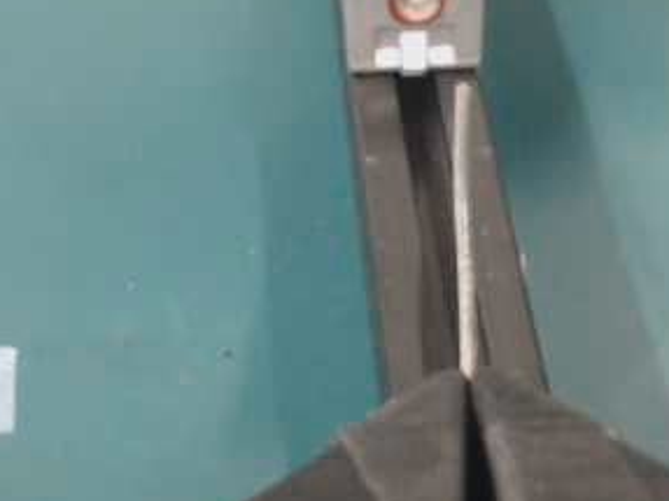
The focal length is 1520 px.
<question>depth of the surface at (x=623, y=353)
Report lengths in centimeters.</question>
<answer>approximately 24 centimeters</answer>
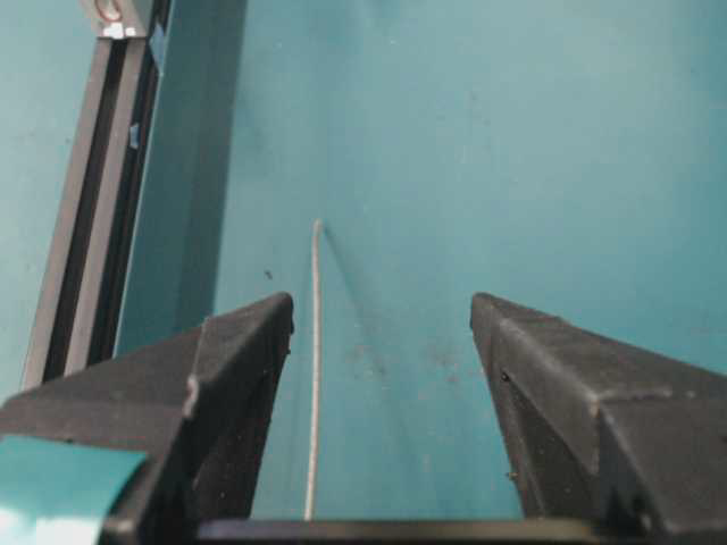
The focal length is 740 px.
<question>depth of the surface at (x=725, y=258)
Report lengths in centimeters.</question>
<answer>approximately 27 centimeters</answer>
